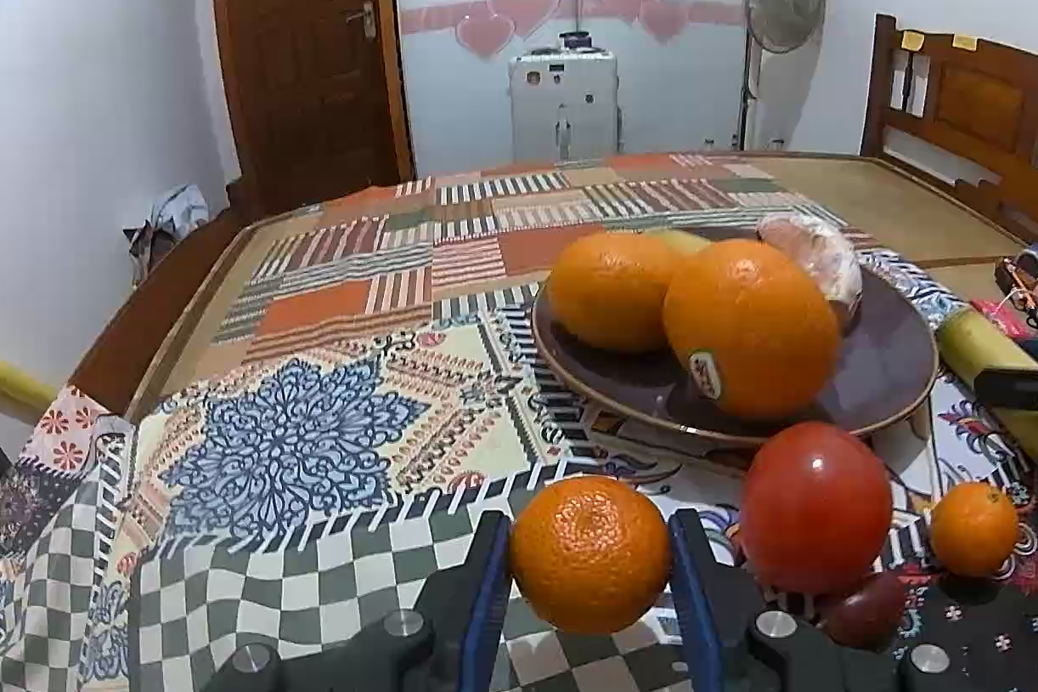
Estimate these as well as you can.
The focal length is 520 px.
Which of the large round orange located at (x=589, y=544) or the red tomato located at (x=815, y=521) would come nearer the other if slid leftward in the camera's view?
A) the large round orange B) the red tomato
B)
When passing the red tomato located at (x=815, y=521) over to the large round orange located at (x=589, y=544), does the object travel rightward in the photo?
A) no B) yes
A)
